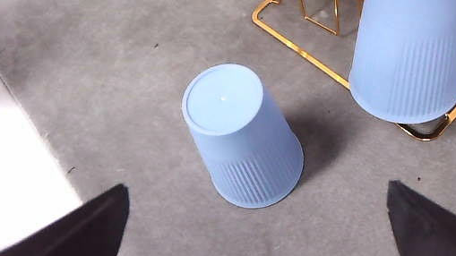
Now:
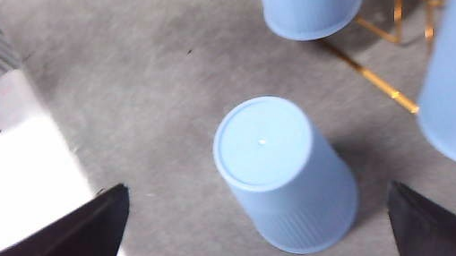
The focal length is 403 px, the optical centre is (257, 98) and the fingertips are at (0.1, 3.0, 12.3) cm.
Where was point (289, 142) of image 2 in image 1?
[245, 97]
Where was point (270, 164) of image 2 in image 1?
[229, 114]
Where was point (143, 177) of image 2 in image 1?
[113, 155]
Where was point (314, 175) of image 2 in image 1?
[266, 128]
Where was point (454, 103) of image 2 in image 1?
[374, 65]
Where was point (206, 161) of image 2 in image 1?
[172, 139]
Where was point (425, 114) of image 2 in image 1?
[354, 82]
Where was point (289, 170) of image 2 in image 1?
[245, 119]
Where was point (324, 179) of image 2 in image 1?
[275, 134]
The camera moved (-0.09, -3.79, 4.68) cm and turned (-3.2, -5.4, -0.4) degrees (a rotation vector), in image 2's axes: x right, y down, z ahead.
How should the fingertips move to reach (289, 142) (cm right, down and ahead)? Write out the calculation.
In image 1: (245, 97)
Lens distortion: small
Corrected for the turn = (245, 97) rotated by (3.2, 5.4, 0.4) degrees = (283, 74)
Parallax in y = 74 − 142 = -68 px
Pixels from centre = 74 − 98 = -24 px
Depth = (focal length × move down − pixels from centre × move ahead) / parallax = (403 × (-3.79) − (-24) × 4.68) / (-68) = (-1527.37 − (-112.32)) / (-68) = -1415.05 / (-68) = 20.8 cm
Right of the camera = (x − centre x) × depth / focal length = (289 − 257) × 20.8 / 403 = 1.7 cm
Down from the camera = (y − centre y) × depth / focal length = (142 − 98) × 20.8 / 403 = 2.3 cm
From the fingertips = (right, down, depth) − fingertips = (1.7, 2.3, 20.8) − (0.1, 3.0, 12.3) = (1.6, -0.7, 8.5) cm
Between the fingers? no
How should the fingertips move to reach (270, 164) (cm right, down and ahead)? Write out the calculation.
In image 1: (229, 114)
Lens distortion: small
Corrected for the turn = (229, 114) rotated by (3.2, 5.4, 0.4) degrees = (267, 91)
Parallax in y = 91 − 164 = -73 px
Pixels from centre = 91 − 98 = -7 px
Depth = (focal length × move down − pixels from centre × move ahead) / parallax = (403 × (-3.79) − (-7) × 4.68) / (-73) = (-1527.37 − (-32.76)) / (-73) = -1494.61 / (-73) = 20.5 cm
Right of the camera = (x − centre x) × depth / focal length = (270 − 257) × 20.5 / 403 = 0.7 cm
Down from the camera = (y − centre y) × depth / focal length = (164 − 98) × 20.5 / 403 = 3.4 cm
From the fingertips = (right, down, depth) − fingertips = (0.7, 3.4, 20.5) − (0.1, 3.0, 12.3) = (0.6, 0.4, 8.2) cm
Between the fingers? no
